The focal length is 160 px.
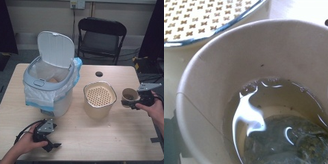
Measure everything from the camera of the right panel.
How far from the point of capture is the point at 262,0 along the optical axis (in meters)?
0.134

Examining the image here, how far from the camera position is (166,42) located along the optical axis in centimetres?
10.4

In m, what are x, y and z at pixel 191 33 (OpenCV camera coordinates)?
(-0.050, -0.044, 0.152)

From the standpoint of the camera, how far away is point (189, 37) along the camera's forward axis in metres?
0.147

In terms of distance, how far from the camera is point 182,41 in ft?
0.340

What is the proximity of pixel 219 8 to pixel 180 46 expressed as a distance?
3.65 inches

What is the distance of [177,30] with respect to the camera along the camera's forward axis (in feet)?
0.506

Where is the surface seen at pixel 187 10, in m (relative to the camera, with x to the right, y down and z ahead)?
(-0.063, -0.078, 0.176)

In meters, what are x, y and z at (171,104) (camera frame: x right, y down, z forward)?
(-0.102, 0.031, 0.228)

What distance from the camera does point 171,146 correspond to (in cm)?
5.7

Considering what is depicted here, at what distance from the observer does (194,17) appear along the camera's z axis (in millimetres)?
165

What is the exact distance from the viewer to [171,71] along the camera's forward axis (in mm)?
131

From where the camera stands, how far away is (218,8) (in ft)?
0.575

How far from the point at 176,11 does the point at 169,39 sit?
0.152 ft
